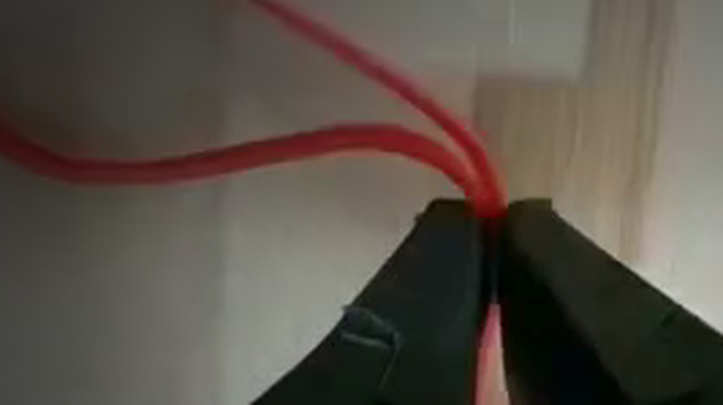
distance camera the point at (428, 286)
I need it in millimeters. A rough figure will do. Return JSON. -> {"value_mm": 80}
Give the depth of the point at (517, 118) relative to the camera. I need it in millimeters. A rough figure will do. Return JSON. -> {"value_mm": 112}
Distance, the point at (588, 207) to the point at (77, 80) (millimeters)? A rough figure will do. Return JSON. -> {"value_mm": 67}
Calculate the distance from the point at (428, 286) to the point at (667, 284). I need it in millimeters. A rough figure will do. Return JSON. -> {"value_mm": 55}
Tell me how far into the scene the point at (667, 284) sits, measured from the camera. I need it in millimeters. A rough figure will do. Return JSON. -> {"value_mm": 122}
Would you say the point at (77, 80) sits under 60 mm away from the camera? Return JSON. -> {"value": false}
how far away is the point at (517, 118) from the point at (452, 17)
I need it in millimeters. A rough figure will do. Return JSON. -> {"value_mm": 16}
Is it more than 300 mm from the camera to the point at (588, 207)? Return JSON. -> {"value": false}
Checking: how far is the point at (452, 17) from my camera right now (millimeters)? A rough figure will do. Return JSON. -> {"value_mm": 107}
